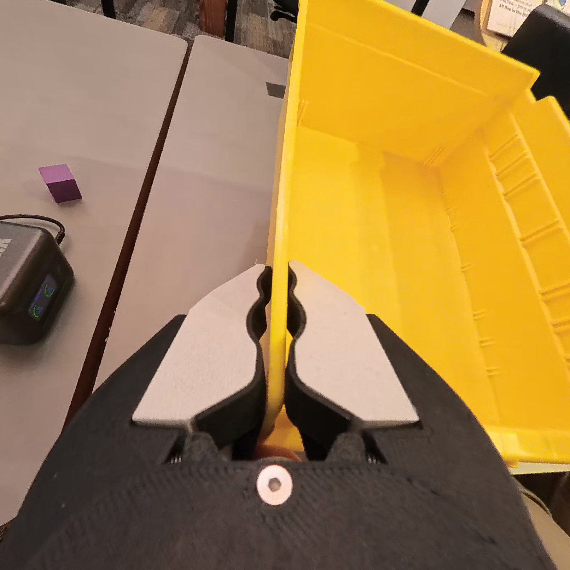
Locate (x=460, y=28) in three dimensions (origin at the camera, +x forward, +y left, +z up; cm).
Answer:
(407.2, -243.4, 355.7)

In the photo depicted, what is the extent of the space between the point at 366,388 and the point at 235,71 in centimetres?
62.7

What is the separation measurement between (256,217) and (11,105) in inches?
13.16

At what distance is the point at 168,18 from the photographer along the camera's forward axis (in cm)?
218.6

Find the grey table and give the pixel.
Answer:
[212, 205]

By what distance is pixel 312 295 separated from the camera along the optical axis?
10.2 cm

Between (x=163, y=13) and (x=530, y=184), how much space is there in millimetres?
3078

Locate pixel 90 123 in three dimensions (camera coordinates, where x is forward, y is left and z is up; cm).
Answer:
(36.3, 25.1, 20.8)

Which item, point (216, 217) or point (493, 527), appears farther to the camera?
point (216, 217)

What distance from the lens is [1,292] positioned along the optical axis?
0.176 metres

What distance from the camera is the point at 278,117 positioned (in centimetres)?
47.8

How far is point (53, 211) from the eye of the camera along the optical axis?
0.923 ft

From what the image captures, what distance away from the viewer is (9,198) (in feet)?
0.906

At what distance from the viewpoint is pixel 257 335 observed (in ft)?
0.335

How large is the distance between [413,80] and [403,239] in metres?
0.134

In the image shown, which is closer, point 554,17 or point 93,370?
point 93,370

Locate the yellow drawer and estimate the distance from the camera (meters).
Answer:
(414,242), 0.260 meters

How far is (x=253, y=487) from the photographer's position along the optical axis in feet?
0.160

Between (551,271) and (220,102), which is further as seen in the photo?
(220,102)
